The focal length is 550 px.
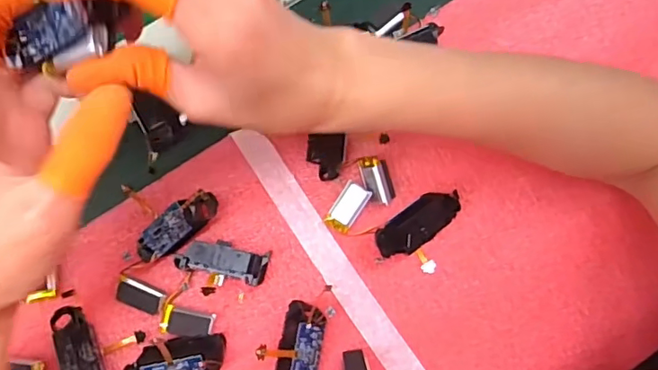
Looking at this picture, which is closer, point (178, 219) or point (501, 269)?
point (178, 219)

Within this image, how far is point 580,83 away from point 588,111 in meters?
0.017

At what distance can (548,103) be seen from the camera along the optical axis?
0.974 ft

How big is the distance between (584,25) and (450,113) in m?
0.157

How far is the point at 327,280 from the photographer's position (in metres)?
0.335

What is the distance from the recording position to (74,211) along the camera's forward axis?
0.201 m

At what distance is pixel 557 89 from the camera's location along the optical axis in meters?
0.294

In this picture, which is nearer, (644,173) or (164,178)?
(644,173)

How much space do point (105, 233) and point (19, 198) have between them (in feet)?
0.492

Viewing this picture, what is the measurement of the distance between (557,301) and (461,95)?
0.490ft

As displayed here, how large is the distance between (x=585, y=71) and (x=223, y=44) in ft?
0.645

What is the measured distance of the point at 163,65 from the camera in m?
0.227

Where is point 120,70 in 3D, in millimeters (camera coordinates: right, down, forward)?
(-85, -47, 223)

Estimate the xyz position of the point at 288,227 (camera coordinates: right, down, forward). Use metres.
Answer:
(-0.026, 0.027, 0.340)

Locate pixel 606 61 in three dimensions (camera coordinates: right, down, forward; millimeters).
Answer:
(191, -85, 375)

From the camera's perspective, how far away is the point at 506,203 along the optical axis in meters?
0.350

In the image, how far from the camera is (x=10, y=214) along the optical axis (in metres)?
0.190

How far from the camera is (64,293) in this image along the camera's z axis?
326 millimetres

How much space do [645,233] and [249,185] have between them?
0.249 metres

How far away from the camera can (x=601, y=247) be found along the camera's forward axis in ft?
1.134

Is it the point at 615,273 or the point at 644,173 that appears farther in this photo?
the point at 615,273
